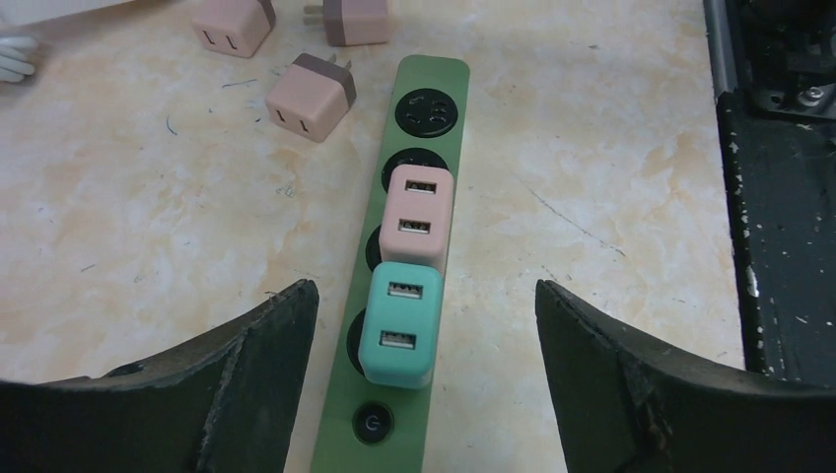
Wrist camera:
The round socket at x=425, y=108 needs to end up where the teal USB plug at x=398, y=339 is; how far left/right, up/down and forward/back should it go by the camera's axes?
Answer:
0.4 in left; 4.4 in down; 4.0 in back
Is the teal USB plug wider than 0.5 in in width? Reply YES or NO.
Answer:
YES
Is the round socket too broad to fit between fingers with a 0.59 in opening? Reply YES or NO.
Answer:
YES
